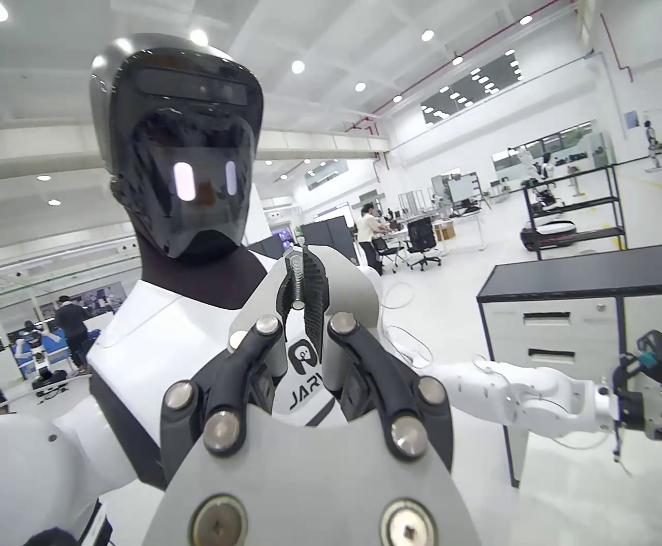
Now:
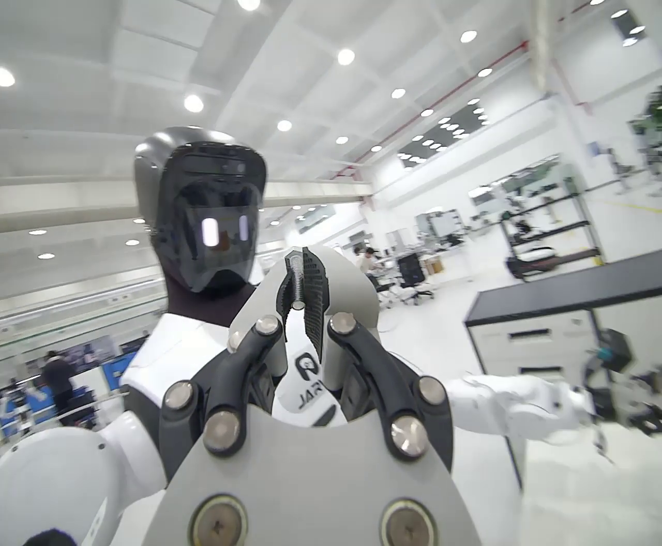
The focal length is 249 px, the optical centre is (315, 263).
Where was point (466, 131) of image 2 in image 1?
[496, 85]
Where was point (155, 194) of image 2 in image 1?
[108, 127]
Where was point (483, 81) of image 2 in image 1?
[522, 30]
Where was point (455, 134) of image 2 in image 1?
[486, 88]
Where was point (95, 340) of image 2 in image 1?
[107, 286]
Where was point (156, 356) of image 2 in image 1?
[123, 332]
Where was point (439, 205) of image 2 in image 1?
[459, 166]
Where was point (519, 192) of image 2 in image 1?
[546, 159]
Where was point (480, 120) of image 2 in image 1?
[516, 74]
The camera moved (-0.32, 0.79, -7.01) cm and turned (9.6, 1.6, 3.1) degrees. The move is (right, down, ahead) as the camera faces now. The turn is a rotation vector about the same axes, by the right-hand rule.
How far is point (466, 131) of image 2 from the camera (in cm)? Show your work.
Match in image 1: (496, 85)
Lens distortion: too large to triangulate
Depth ≈ 596.9 cm
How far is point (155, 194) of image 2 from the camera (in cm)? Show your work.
Match in image 1: (108, 127)
Lens distortion: too large to triangulate
Depth ≈ 28.7 cm
